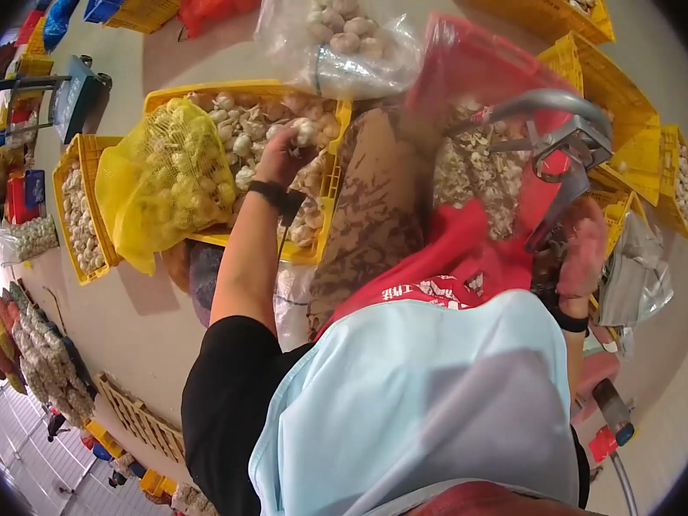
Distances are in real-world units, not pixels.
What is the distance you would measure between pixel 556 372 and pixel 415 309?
0.501 ft

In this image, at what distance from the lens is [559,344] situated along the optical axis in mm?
178

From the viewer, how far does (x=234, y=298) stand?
11.59 inches

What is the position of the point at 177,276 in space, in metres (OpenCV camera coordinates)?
(-0.500, 0.055, 0.680)

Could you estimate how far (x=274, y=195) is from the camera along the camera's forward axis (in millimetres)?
411

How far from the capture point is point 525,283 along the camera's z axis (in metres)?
0.44

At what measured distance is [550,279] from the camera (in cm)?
41.9

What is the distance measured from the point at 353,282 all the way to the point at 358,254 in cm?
4.4

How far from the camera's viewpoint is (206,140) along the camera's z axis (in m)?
0.44

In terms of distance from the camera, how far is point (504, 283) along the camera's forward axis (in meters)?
0.45

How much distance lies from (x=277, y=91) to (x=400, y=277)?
1.500 feet

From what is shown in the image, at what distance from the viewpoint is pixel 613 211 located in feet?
1.49

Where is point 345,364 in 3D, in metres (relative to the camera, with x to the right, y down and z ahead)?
(0.001, 0.069, 0.163)

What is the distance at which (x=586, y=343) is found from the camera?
1.512 feet

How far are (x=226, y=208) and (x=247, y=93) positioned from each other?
268 millimetres

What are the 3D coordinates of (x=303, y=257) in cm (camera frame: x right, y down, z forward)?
(-8.8, -0.1, 57.5)

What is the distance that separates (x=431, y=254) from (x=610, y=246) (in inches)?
23.95
